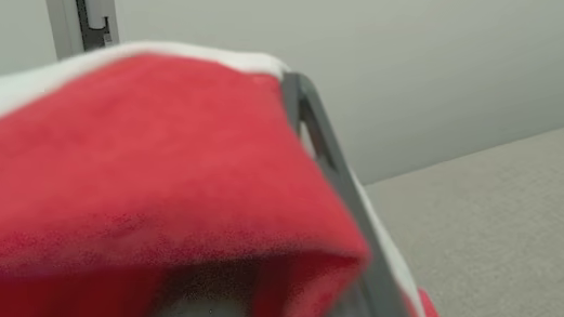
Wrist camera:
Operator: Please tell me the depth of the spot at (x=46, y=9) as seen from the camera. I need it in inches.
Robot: 24.0
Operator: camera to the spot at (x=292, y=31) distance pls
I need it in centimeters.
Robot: 76.9
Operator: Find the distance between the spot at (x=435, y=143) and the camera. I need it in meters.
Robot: 1.040
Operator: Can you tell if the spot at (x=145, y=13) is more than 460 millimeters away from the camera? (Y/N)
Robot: Y
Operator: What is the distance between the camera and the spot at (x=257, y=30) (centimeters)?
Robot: 74.4
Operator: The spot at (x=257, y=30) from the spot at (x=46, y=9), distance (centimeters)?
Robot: 28.1
